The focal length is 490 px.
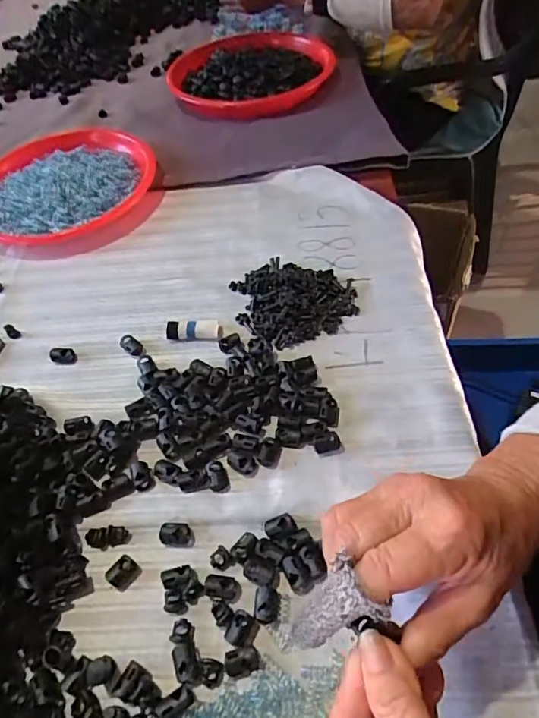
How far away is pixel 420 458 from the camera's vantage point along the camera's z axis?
35.8 cm

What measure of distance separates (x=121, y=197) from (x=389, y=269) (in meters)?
0.323

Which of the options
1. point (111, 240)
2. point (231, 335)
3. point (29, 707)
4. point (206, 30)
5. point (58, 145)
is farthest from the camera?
point (206, 30)

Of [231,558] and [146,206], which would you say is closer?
[231,558]

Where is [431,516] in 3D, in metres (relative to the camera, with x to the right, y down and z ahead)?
(0.075, 0.073, 0.227)

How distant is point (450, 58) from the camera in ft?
2.151

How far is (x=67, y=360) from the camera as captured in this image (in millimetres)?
449

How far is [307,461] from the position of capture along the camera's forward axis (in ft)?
1.202

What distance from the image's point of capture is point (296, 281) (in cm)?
45.9

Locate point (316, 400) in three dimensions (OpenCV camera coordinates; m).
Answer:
(0.037, 0.033, 0.387)

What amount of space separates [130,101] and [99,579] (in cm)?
66.0

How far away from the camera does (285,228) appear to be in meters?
0.533

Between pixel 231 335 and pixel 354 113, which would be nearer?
pixel 231 335

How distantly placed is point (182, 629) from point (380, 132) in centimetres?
52.5

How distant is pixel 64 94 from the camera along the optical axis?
0.747 meters

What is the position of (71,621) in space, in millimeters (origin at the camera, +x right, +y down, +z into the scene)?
(-127, 170, 316)

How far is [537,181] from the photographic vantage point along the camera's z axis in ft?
3.620

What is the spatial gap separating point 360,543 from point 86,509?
218mm

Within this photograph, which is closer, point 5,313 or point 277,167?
point 5,313

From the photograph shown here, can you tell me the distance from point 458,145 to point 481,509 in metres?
0.679

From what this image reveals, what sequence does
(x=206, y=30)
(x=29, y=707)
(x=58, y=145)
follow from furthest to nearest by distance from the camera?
(x=206, y=30) → (x=58, y=145) → (x=29, y=707)

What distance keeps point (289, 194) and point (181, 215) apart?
0.416 ft

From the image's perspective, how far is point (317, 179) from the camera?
1.813ft
